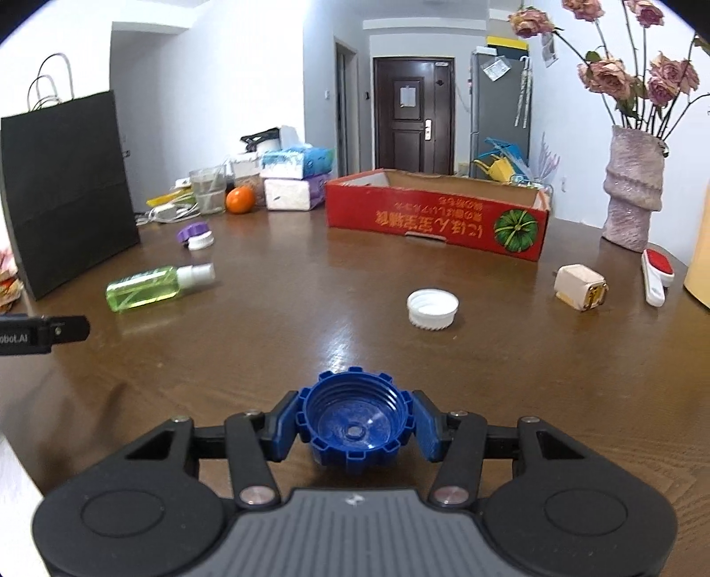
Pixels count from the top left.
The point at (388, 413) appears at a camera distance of 13.7 cm.
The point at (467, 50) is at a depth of 332.1 cm.
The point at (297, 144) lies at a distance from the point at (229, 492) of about 68.5 cm.
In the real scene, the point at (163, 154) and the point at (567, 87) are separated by 404.4 cm, point to point.
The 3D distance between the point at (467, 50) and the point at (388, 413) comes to 524.5 cm.
